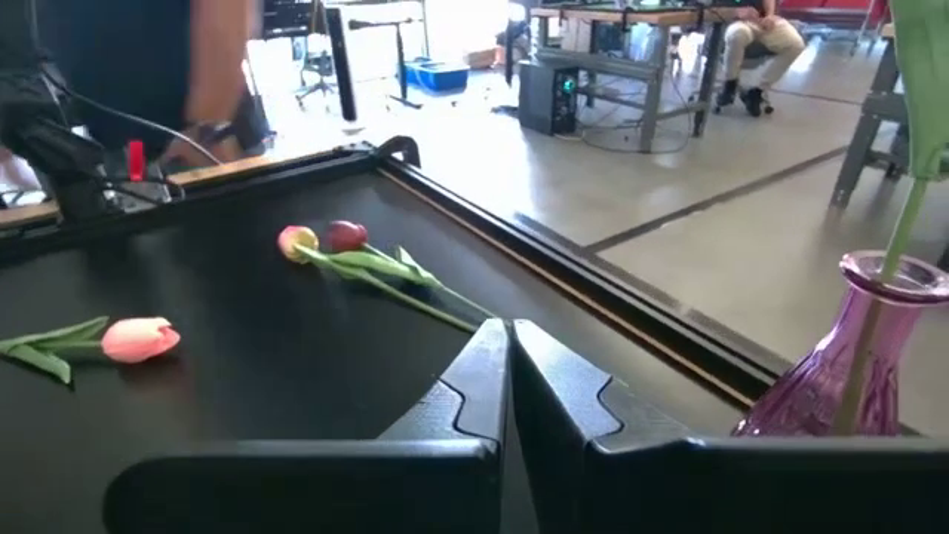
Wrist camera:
A hand sweeping in sideways from the left side of the frame would come level with which one first, the vase or the green leaf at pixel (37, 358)?
(a) the green leaf
(b) the vase
Answer:
(a) the green leaf
If the vase stays put and the green leaf is nudged so they touch, which way is the green leaf nudged, right or left, as the camera sees it?
(a) right
(b) left
Answer:
(a) right
